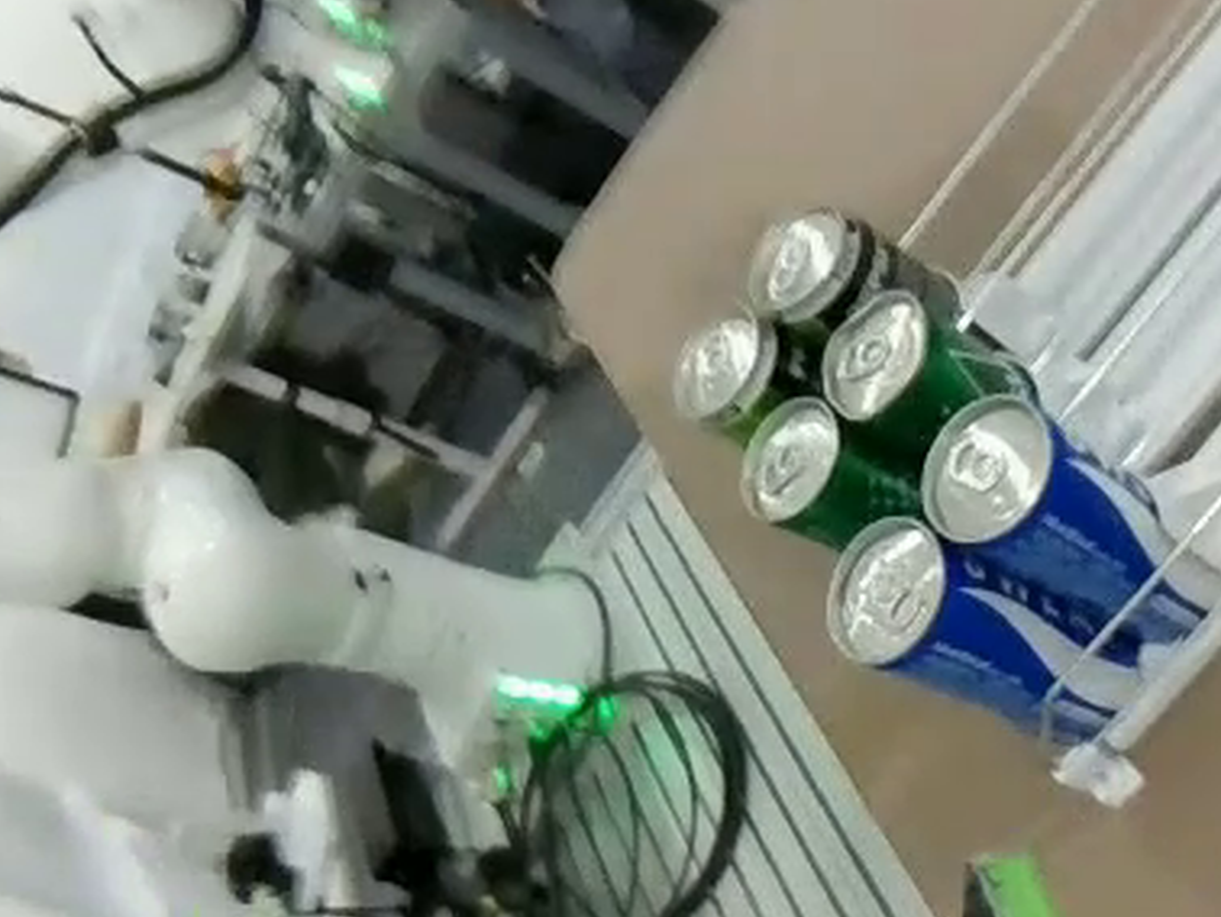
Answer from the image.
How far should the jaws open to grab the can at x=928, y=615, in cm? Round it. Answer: 4 centimetres
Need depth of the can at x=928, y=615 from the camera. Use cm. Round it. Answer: 38 centimetres
